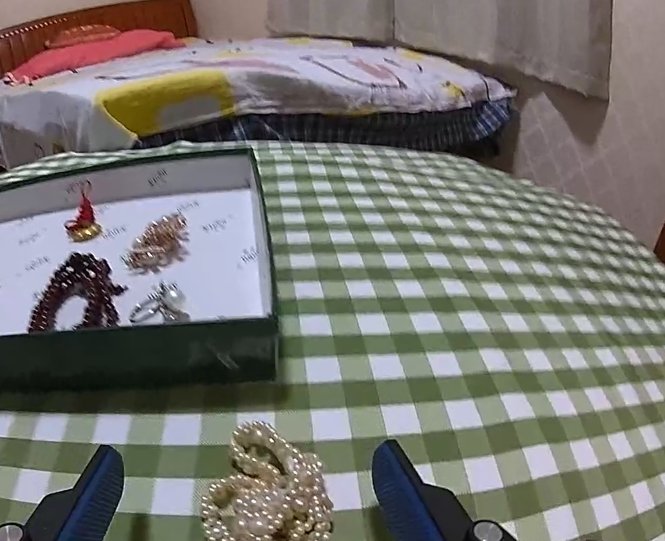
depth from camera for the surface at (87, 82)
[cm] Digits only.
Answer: 60.7
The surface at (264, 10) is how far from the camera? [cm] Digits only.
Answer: 205.6
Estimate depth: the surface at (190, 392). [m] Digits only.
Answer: 0.155
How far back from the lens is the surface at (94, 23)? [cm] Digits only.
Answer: 193.2
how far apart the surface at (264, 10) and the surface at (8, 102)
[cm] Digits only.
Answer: 157.2
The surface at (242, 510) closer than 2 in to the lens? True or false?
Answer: false
